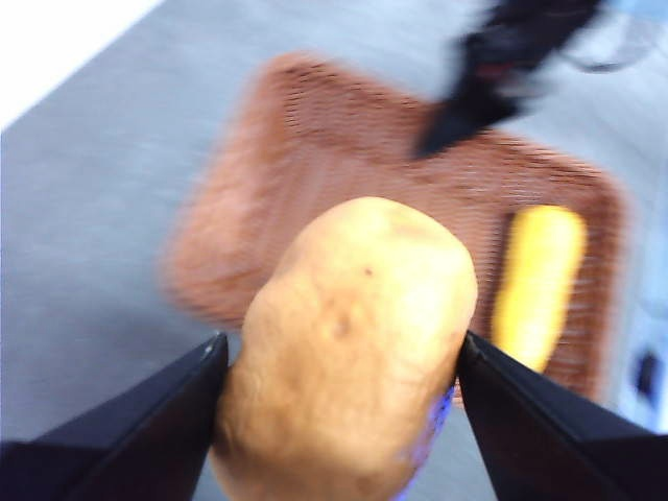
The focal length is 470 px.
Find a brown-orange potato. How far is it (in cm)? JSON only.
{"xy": [351, 344], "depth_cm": 10.2}
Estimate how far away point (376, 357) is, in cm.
10.0
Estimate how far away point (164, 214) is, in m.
0.524
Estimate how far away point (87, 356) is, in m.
0.452
